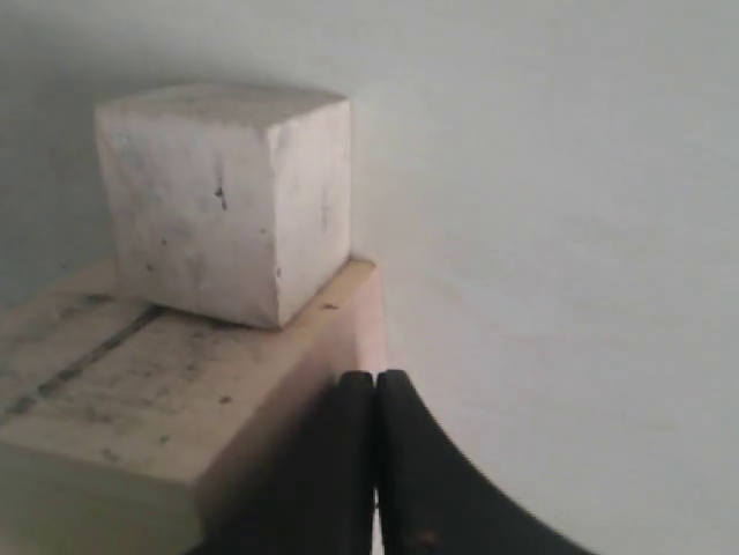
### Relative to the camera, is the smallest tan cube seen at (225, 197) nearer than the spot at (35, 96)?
yep

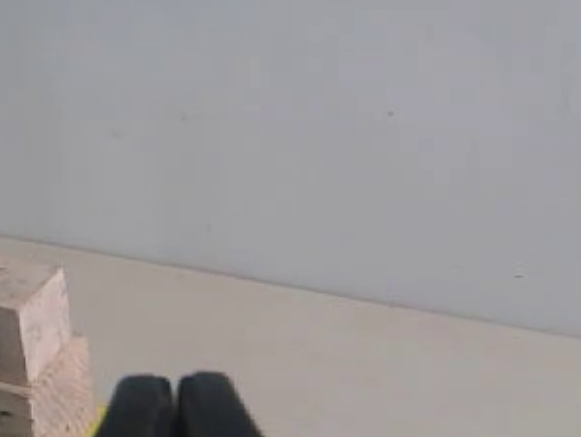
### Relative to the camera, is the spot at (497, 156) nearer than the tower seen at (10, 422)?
nope

